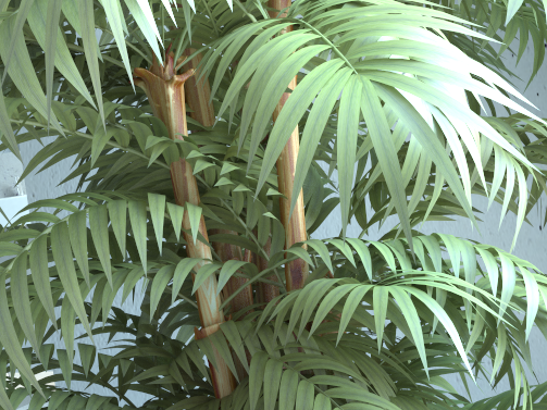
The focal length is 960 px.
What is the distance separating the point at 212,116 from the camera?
0.99 m

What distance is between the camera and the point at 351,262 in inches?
32.8

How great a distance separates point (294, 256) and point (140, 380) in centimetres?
22

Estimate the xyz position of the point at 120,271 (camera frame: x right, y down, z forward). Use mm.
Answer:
(-141, 61, 884)

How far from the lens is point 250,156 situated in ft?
1.78

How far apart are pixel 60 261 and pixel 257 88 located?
0.30 m

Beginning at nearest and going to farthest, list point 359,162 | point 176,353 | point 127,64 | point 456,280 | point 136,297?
point 127,64 < point 456,280 < point 176,353 < point 359,162 < point 136,297

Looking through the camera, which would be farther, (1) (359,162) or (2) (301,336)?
(1) (359,162)

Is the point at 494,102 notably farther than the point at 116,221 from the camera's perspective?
Yes

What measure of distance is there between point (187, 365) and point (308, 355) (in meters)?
0.13

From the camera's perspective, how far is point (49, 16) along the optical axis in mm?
509

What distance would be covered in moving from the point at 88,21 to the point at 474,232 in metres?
1.68

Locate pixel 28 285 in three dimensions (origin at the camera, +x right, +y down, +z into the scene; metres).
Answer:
(-0.22, 0.07, 0.87)

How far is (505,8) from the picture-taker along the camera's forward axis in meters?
1.07

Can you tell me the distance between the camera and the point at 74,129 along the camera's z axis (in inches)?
34.0

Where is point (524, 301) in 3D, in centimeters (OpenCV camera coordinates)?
(22, 8, 88)

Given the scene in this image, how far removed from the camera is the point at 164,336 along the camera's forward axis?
3.49 ft

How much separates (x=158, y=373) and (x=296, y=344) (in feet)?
0.52

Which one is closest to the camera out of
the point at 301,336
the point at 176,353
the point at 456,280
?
the point at 456,280

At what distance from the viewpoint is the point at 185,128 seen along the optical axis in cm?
92

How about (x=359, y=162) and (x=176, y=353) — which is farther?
(x=359, y=162)

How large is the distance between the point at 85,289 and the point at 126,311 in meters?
1.21

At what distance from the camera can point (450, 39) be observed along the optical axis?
999 millimetres
